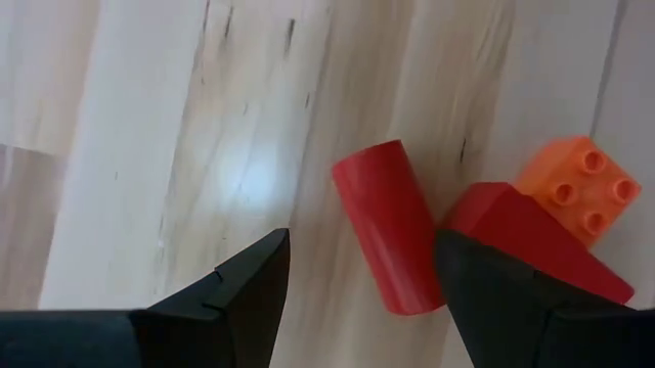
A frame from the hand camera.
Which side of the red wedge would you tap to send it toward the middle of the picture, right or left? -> right
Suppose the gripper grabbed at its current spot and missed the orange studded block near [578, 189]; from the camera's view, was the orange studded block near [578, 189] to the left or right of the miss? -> right
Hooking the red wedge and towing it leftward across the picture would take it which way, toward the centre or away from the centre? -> toward the centre
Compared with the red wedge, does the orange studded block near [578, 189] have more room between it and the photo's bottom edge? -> yes
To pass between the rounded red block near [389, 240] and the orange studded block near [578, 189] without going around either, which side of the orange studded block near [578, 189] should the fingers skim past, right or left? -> left
